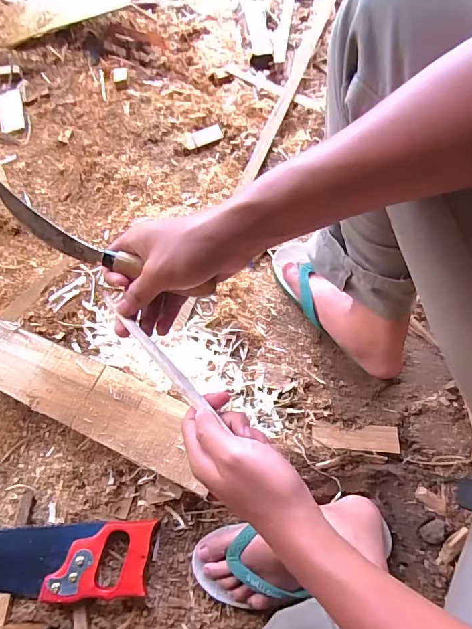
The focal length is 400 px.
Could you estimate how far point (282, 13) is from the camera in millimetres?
998

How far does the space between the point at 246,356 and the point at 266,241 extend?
34.4 centimetres

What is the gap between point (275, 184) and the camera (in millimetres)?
302

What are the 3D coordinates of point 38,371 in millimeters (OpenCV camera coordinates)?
(-278, 81, 565)

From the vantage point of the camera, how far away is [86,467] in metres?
0.57

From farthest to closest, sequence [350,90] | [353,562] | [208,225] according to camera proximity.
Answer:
[350,90] → [208,225] → [353,562]

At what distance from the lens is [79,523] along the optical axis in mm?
543

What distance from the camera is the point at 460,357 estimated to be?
401 millimetres

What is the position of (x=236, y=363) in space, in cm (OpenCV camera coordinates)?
(0.1, 7.7, 63.3)

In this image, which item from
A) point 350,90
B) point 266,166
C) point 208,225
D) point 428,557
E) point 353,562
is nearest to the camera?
point 353,562

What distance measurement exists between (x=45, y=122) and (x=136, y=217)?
0.31 metres

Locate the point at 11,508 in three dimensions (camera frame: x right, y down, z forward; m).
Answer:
(-0.311, 0.269, 0.552)

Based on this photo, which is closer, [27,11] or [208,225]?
[208,225]

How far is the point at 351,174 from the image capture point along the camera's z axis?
294mm

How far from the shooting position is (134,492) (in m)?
0.56

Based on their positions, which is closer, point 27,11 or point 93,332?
point 93,332

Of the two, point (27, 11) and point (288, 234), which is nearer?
point (288, 234)

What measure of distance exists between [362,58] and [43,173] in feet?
2.06

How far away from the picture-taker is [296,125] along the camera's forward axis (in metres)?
0.82

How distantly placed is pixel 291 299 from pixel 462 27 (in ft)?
1.41

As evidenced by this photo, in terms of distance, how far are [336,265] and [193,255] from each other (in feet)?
0.90

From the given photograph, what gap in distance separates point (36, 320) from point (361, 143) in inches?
21.96

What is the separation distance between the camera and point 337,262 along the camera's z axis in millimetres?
523
